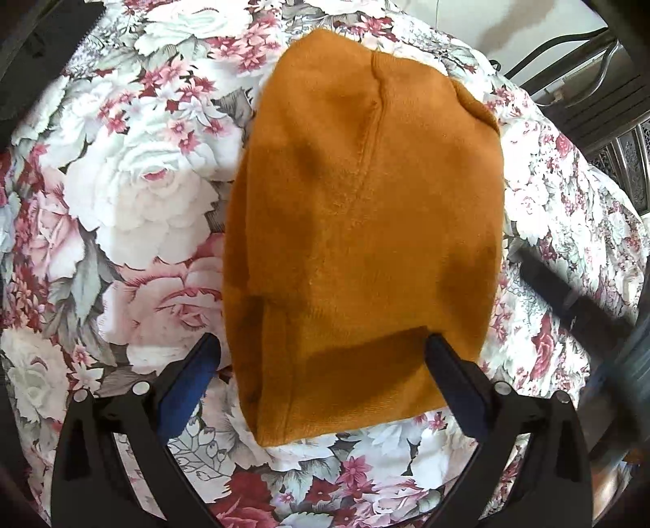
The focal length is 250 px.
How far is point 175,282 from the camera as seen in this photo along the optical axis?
0.364ft

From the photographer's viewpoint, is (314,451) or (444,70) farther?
(444,70)

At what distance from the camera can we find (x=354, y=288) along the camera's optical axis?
0.306 ft

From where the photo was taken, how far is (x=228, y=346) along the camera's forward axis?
0.382 ft

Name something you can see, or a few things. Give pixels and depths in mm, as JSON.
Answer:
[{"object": "floral tablecloth", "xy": [134, 195], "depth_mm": 101}, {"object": "small orange garment", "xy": [365, 227], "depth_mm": 94}]

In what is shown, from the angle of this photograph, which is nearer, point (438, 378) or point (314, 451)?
point (438, 378)

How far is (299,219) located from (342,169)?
2.5 cm

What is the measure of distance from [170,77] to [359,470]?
281mm

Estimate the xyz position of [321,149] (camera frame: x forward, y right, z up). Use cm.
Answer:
(8.9, 0.0, 4.5)

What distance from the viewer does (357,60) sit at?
0.302ft

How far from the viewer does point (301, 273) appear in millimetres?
91

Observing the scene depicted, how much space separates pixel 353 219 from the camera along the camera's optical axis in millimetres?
92

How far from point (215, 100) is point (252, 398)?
0.166m

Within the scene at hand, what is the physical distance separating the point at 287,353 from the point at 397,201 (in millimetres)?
77

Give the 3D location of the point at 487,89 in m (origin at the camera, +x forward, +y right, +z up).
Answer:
(0.160, 0.165, 0.176)

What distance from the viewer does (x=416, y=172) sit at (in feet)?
0.306

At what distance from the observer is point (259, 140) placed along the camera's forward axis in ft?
0.305

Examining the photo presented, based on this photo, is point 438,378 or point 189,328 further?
point 189,328
